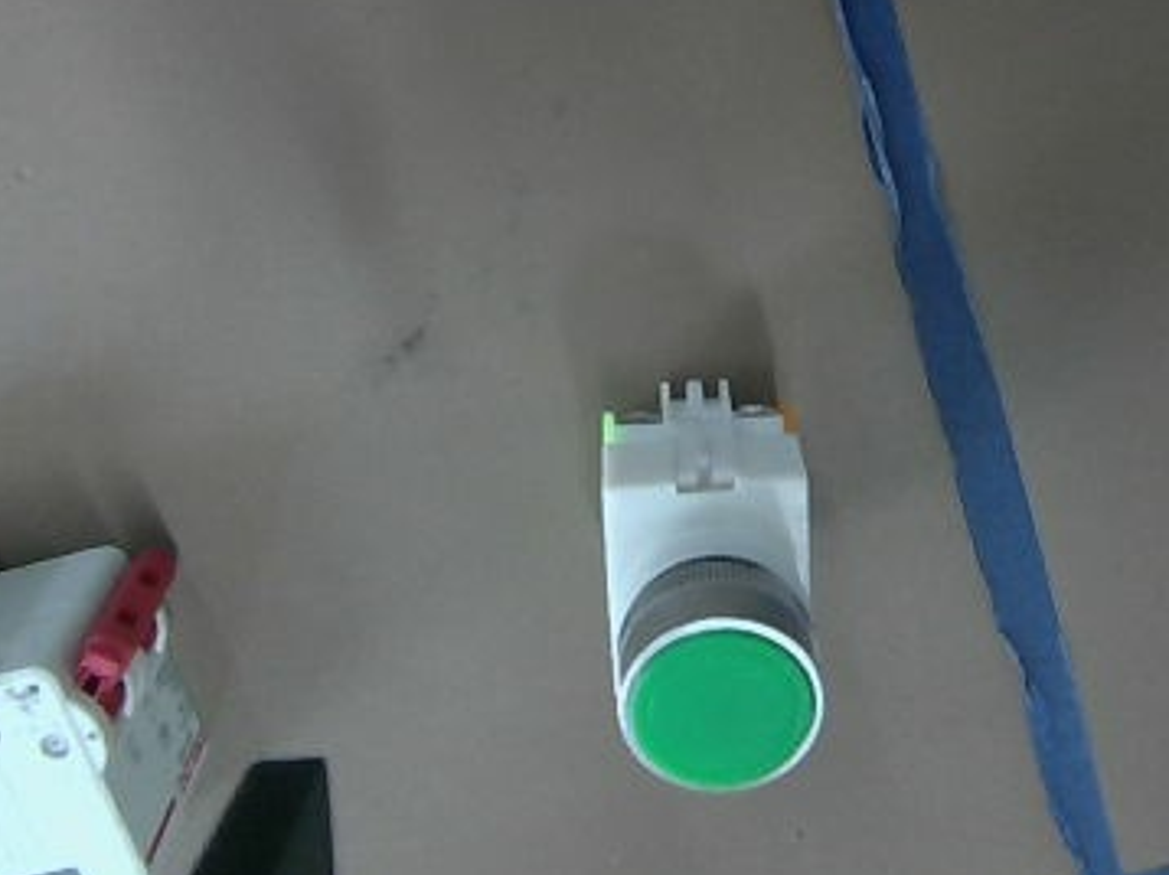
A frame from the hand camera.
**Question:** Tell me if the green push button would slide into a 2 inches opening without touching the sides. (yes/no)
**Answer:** yes

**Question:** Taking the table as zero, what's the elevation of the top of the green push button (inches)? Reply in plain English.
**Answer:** It reaches 2.1 inches.

